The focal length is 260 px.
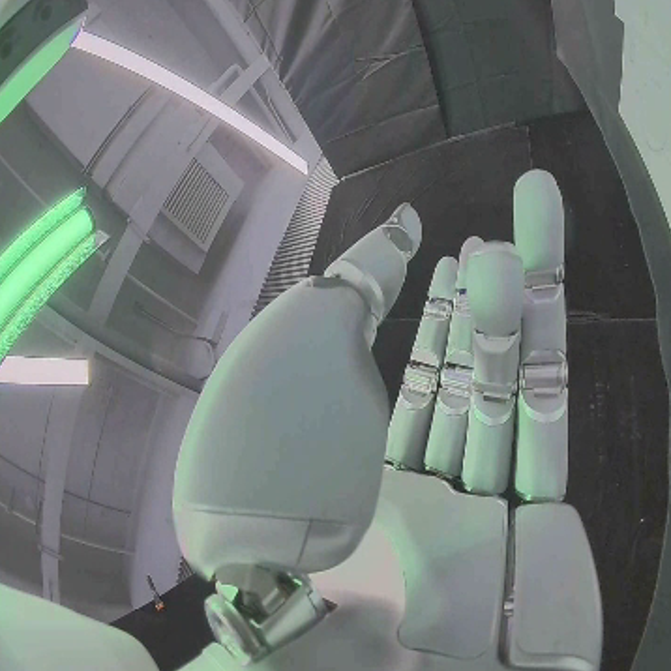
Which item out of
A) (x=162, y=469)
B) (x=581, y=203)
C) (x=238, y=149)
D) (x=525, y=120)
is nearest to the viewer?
(x=581, y=203)

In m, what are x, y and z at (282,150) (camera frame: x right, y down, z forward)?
(-0.415, -1.058, 1.659)

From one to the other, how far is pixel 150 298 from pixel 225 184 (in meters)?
0.824

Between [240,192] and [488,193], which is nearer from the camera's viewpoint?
[488,193]

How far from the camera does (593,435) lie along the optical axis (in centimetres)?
46.5

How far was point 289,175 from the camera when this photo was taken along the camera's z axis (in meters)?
2.057

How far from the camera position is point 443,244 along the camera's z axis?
35.79 inches

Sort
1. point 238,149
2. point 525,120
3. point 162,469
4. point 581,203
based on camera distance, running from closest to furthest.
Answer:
point 581,203 → point 525,120 → point 162,469 → point 238,149

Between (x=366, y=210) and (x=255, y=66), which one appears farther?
(x=255, y=66)

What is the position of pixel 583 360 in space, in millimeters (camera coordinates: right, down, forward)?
(746, 72, 538)

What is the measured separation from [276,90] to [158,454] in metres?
2.468

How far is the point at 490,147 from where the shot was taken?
0.919 meters

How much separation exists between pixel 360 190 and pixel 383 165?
0.580 feet

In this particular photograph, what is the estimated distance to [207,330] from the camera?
1623 mm

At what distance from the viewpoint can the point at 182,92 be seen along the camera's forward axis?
96.4 centimetres

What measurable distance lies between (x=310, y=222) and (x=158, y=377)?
119.6cm

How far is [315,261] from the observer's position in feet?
4.376

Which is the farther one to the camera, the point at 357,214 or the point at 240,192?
the point at 240,192

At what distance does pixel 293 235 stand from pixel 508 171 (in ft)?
4.096

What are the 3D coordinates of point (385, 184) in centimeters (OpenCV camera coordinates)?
(24.9, -63.7, 123.4)

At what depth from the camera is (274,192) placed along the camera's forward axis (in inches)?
77.78

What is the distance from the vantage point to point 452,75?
34.13 inches

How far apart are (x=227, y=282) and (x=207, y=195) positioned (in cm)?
50.7
